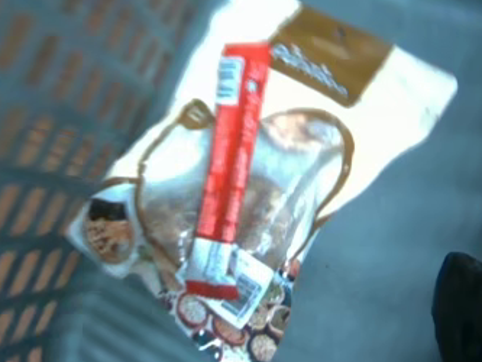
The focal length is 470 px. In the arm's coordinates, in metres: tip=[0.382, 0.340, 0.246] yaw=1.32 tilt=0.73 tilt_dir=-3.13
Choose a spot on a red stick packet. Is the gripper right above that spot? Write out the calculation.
Red stick packet: pixel (243, 60)
Going straight down, the gripper lands at: (248, 246)
Error right in the image ~ -0.001 m
Error up in the image ~ 0.116 m
Image right, in the arm's axes = (cos(yaw), sin(yaw)) = (cos(1.32), sin(1.32)) = (0.248, 0.969)
Image up, in the arm's axes = (-sin(yaw), cos(yaw)) = (-0.969, 0.248)
Move = error right * image right + error up * image up = -0.001 * (0.248, 0.969) + 0.116 * (-0.969, 0.248) = (-0.113, 0.028) m
New position = tip + move = (0.382, 0.340) + (-0.113, 0.028) = (0.269, 0.368) m
Distance to move = sqrt((-0.113)**2 + 0.028**2) = 0.116 m
Lined up (within 0.02 m)? 0.116 >= 0.02, so no
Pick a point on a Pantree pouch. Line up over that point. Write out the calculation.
Pantree pouch: pixel (356, 97)
Going straight down, the gripper lands at: (248, 246)
Error right in the image ~ 0.069 m
Error up in the image ~ 0.091 m
Image right, in the arm's axes = (cos(yaw), sin(yaw)) = (cos(1.32), sin(1.32)) = (0.248, 0.969)
Image up, in the arm's axes = (-sin(yaw), cos(yaw)) = (-0.969, 0.248)
Move = error right * image right + error up * image up = 0.069 * (0.248, 0.969) + 0.091 * (-0.969, 0.248) = (-0.071, 0.089) m
New position = tip + move = (0.382, 0.340) + (-0.071, 0.089) = (0.311, 0.429) m
Distance to move = sqrt((-0.071)**2 + 0.089**2) = 0.114 m
Lined up before the move (within 0.02 m)? 0.114 >= 0.02, so no
